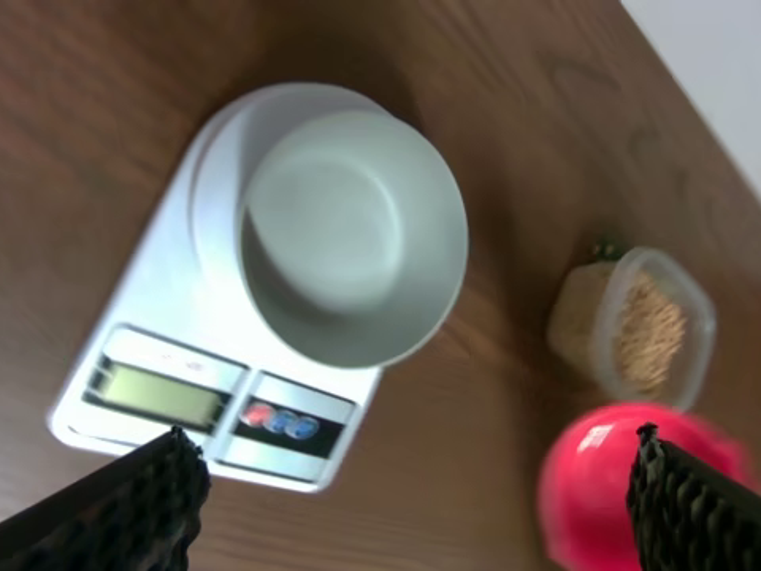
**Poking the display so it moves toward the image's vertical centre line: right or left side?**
Left.

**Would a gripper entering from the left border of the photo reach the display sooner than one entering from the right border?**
Yes.

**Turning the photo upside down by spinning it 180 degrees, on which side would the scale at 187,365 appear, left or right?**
Right.

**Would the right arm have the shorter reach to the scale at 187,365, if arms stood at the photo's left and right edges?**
No.

